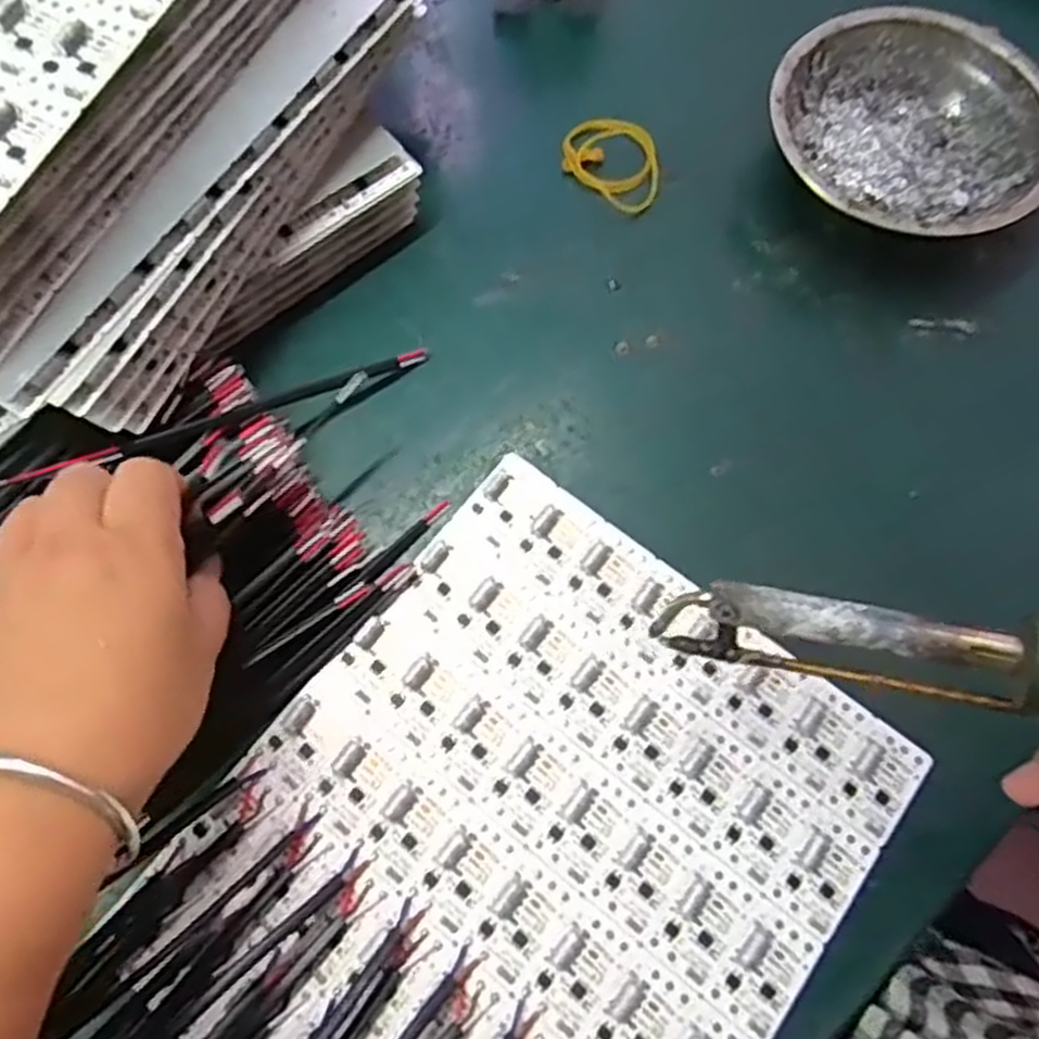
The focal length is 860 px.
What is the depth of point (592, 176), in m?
0.420
